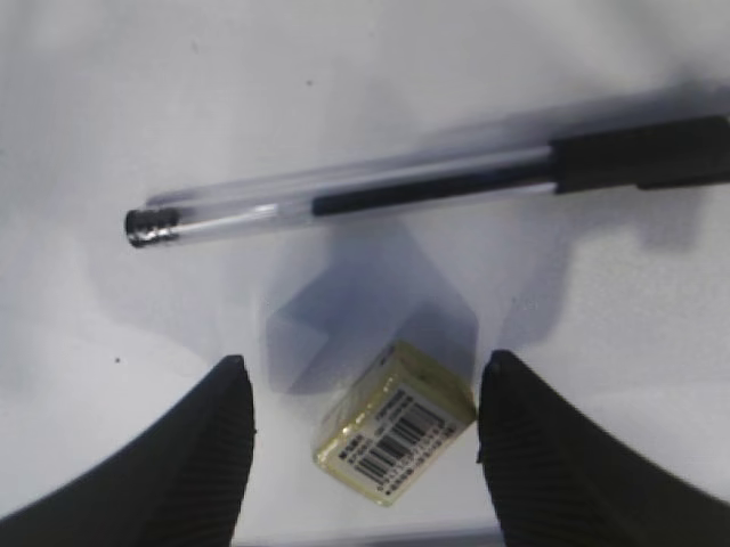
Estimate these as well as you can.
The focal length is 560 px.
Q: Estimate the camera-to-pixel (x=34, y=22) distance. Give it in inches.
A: ~4.1 in
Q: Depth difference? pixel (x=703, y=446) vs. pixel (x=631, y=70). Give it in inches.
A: ~1.2 in
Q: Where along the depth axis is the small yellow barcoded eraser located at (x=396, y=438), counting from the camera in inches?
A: ~4.7 in
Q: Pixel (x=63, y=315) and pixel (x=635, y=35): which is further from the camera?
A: pixel (x=63, y=315)
